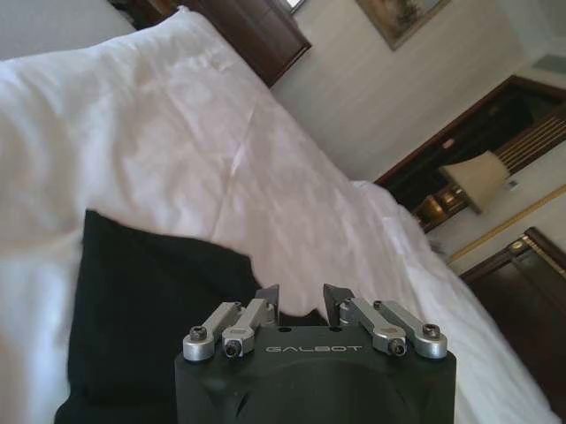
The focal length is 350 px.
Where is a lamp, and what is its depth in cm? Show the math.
Location: (480, 176)
Edge pixels: (461, 189), (498, 158)
Size in pixels = √((498 - 461)² + (189 - 158)²) = 48 px
Real size ≈ 32.0 cm
Distance from the camera = focal length · real size / size in pixels = 350 · 32.0 / 48 = 233.3 cm
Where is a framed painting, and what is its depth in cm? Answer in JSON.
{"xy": [398, 18], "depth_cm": 303.0}
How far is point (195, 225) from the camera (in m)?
0.414
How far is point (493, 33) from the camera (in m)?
3.115
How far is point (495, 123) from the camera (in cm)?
334.9
